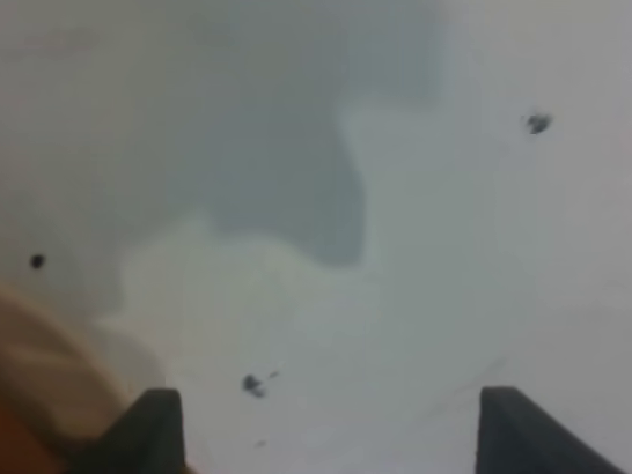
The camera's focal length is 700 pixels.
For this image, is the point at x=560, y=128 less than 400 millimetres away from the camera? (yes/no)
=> Yes.
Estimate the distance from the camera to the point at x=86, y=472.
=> 90 millimetres.
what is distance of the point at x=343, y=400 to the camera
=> 179 millimetres.
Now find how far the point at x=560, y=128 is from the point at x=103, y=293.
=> 111 millimetres.
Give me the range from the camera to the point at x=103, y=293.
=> 159 millimetres.
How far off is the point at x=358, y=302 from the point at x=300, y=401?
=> 30 millimetres.
